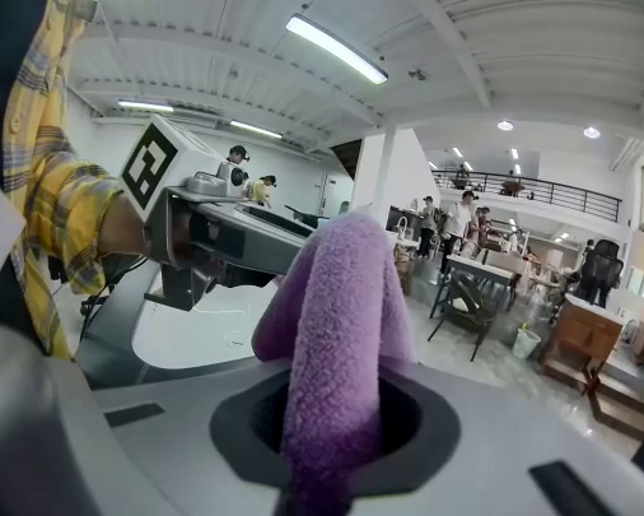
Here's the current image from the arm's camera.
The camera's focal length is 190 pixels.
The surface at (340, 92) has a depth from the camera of 249 centimetres.
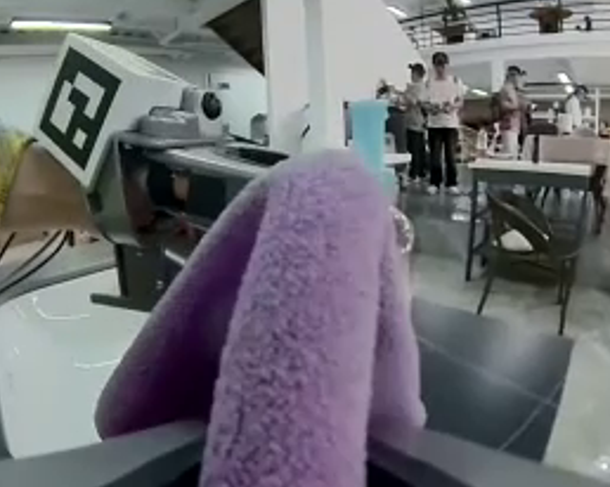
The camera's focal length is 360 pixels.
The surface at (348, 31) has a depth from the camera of 346 centimetres.
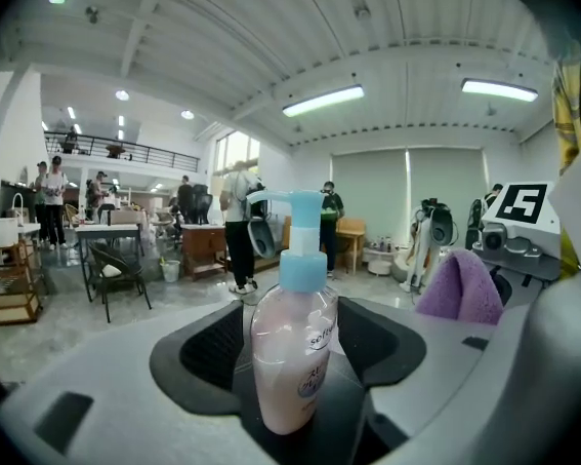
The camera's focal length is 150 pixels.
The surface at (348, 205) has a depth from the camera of 342 centimetres.
